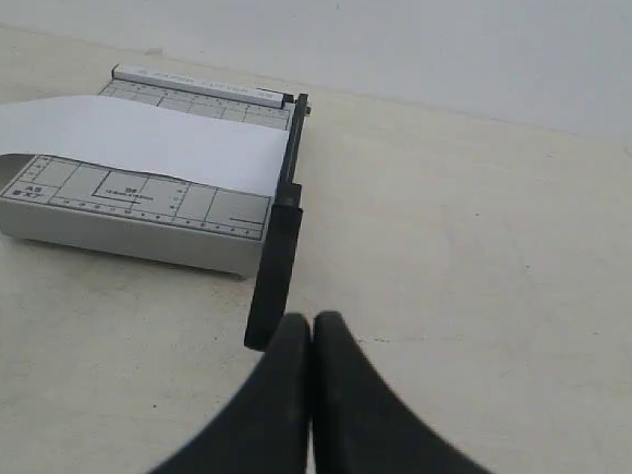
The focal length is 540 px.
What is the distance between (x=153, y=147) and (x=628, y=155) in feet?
1.787

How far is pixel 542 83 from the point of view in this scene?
63.4cm

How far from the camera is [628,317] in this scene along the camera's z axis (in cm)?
41.3

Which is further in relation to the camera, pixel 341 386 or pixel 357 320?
pixel 357 320

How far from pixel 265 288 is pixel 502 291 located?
23.6cm

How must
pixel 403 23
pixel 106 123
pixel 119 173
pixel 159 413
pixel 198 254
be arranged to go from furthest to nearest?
1. pixel 403 23
2. pixel 106 123
3. pixel 119 173
4. pixel 198 254
5. pixel 159 413

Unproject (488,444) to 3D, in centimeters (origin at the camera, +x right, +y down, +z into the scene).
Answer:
(9.7, 11.6, 31.3)

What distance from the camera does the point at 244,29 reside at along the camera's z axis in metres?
0.631

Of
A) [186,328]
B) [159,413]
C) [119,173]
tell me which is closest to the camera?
[159,413]

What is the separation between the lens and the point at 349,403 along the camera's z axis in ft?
0.268

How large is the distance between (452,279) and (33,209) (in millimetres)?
301

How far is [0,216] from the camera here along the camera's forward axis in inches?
14.09

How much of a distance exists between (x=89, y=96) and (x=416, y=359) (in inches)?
13.95

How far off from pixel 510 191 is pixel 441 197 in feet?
0.261

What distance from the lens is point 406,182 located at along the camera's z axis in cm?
51.8

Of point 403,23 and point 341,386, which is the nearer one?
point 341,386

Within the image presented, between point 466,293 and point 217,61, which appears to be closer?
point 466,293

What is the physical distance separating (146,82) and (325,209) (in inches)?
8.70

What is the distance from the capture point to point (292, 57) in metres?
0.646

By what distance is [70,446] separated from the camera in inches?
10.81

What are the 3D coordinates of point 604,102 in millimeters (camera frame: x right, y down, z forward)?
(345, -161, 641)

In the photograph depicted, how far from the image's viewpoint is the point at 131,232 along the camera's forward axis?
0.358 metres

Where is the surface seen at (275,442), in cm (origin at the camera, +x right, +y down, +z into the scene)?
(-0.5, 2.6, 7.1)
